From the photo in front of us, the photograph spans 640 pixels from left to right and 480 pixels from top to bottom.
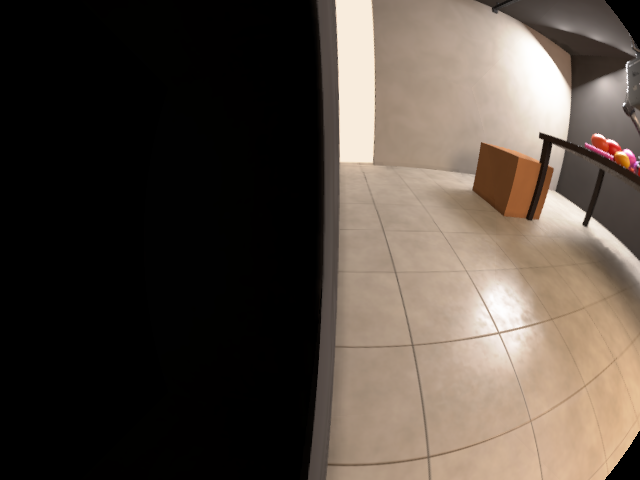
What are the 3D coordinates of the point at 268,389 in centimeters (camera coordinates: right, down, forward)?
(-4.9, 14.3, 17.7)

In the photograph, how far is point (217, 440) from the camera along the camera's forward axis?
0.080 m

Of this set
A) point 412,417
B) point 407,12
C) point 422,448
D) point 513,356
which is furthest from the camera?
point 407,12

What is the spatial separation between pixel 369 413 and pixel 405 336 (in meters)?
0.275

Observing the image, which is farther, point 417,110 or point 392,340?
point 417,110

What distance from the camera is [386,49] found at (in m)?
1.671

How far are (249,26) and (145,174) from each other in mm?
139

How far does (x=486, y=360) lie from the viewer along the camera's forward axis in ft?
1.634

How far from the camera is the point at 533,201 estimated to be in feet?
3.893

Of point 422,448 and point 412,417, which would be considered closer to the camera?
point 422,448

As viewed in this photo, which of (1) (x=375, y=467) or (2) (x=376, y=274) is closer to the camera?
(1) (x=375, y=467)

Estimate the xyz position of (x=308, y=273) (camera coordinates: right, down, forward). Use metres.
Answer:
(-0.024, 0.069, 0.458)

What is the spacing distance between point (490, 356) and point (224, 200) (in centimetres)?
81.9

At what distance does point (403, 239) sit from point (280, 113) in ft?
3.336

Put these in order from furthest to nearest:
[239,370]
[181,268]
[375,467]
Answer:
[375,467] > [239,370] > [181,268]

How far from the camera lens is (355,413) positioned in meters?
0.439

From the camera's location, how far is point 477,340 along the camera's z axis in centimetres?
56.7

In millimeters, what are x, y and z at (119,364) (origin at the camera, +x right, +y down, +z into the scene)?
(-59, 37, 40)

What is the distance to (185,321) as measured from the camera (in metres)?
0.077

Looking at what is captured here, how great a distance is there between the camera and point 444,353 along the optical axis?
0.555 metres

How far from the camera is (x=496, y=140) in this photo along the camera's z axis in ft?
6.562

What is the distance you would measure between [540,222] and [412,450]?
6.555 ft

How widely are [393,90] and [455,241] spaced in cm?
180.7
